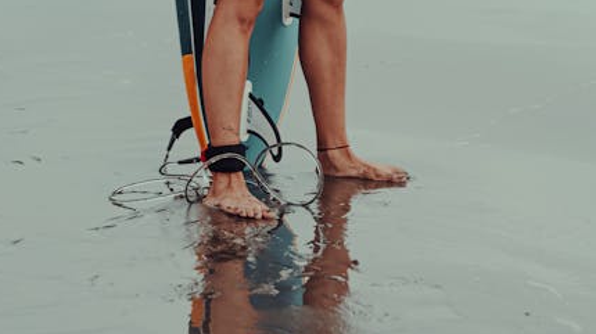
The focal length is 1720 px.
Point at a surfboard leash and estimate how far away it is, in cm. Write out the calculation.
Pixel: (208, 167)
Endpoints: (111, 191), (319, 164)
Size in pixels = sqrt((319 - 111)^2 + (191 - 164)^2) = 210 px
True size ≈ 46.0 cm
Depth = focal length * true size / size in pixels = 1720 * 46.0 / 210 = 376.8 cm
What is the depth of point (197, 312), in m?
2.952
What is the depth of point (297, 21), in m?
4.071
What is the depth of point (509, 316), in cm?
297.5
